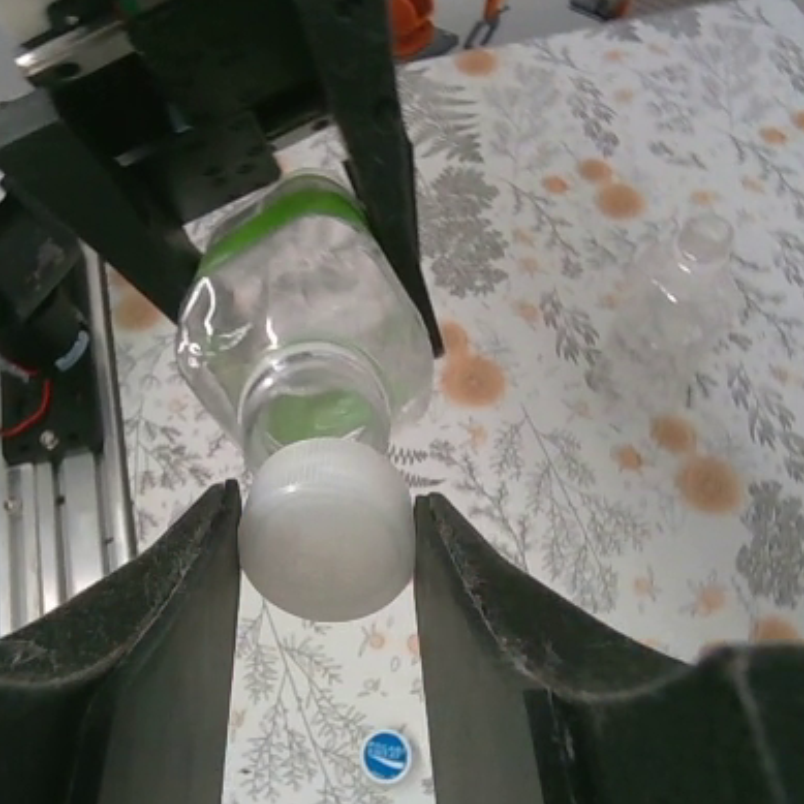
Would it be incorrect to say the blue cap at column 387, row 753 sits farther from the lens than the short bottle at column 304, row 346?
no
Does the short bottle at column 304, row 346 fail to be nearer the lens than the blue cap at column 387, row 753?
no
